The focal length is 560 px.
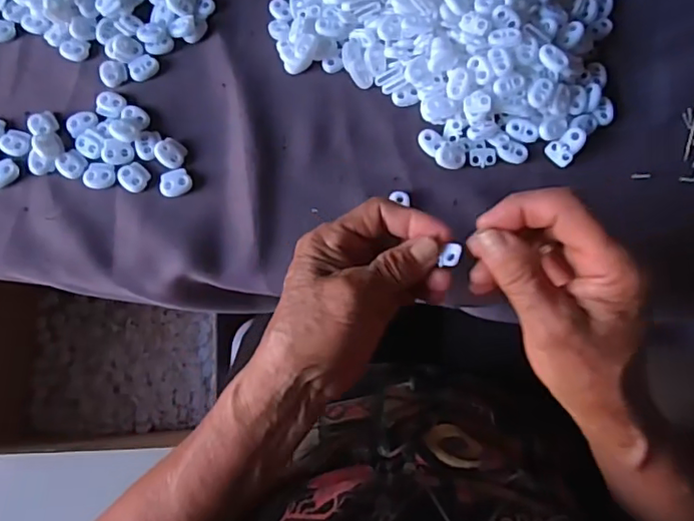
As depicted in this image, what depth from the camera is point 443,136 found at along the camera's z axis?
39.9 cm

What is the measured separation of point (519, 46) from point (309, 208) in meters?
0.18

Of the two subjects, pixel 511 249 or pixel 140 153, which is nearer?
pixel 511 249

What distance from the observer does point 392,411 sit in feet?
1.19

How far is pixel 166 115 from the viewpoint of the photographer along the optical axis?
0.40 meters

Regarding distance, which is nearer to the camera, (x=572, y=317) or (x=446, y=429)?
(x=572, y=317)

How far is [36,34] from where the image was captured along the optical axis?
16.37 inches

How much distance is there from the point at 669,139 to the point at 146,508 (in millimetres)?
409

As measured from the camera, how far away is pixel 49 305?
2.862 feet

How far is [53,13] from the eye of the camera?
1.328 ft

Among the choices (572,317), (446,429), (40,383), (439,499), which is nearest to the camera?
(572,317)

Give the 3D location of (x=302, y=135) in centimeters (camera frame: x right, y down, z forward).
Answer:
(-3.2, -9.1, 40.0)

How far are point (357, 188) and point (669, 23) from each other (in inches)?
10.87

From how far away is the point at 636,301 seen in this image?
0.26 metres

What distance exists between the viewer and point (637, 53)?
41.9 cm

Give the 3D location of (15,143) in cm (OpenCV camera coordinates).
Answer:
(-24.0, -8.5, 39.2)

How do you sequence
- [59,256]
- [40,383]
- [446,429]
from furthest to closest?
[40,383] → [59,256] → [446,429]

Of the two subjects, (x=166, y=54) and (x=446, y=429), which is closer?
(x=446, y=429)

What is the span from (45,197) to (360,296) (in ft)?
0.83

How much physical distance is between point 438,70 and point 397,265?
17.4 cm

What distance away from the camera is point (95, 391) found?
843 mm

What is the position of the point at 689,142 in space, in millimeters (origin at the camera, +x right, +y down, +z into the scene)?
(243, -85, 405)

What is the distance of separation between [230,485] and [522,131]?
0.29 m
